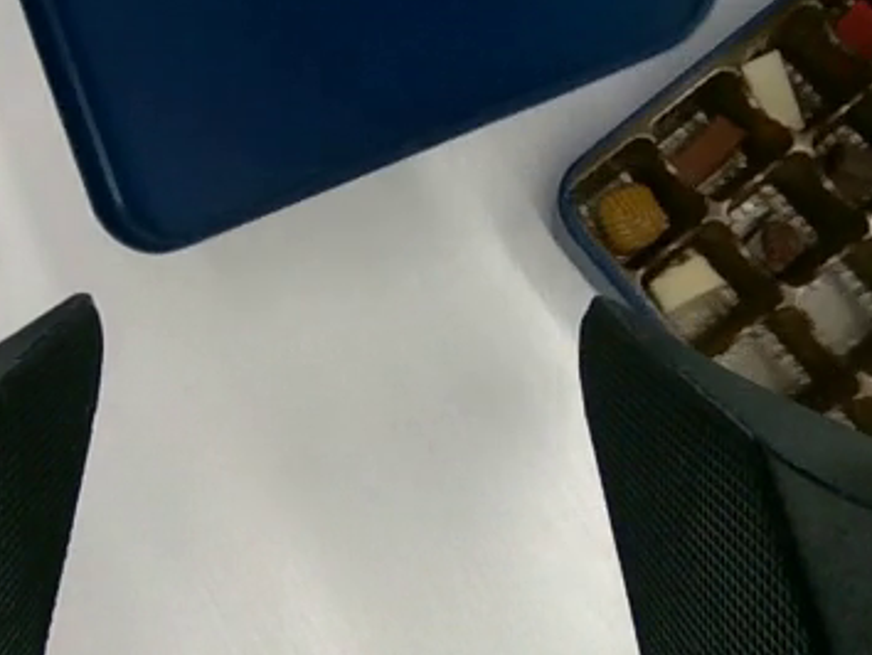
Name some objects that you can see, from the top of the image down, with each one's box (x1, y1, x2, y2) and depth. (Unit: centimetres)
1. chocolate candy: [741, 52, 805, 133]; 40.4 cm
2. chocolate candy: [672, 116, 746, 187]; 40.2 cm
3. chocolate candy: [594, 185, 670, 256]; 40.4 cm
4. chocolate candy: [754, 219, 808, 273]; 39.7 cm
5. chocolate candy: [648, 254, 727, 315]; 39.1 cm

